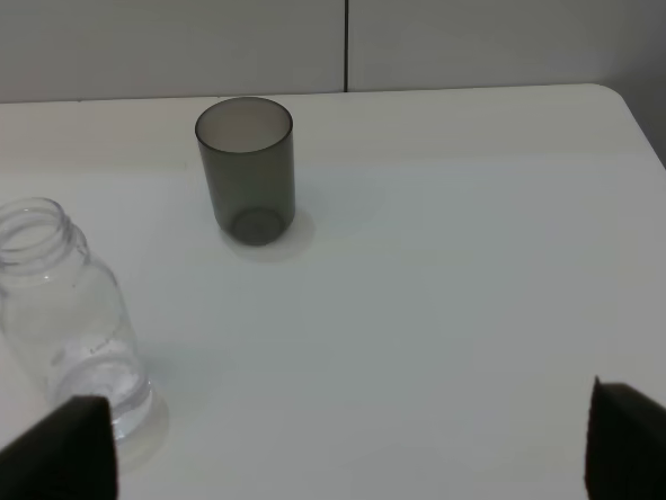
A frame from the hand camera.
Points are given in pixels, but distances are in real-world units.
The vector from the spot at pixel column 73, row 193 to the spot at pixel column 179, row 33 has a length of 188 mm.
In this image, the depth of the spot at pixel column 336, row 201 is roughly 598 mm.
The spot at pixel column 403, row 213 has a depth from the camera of 586 mm.
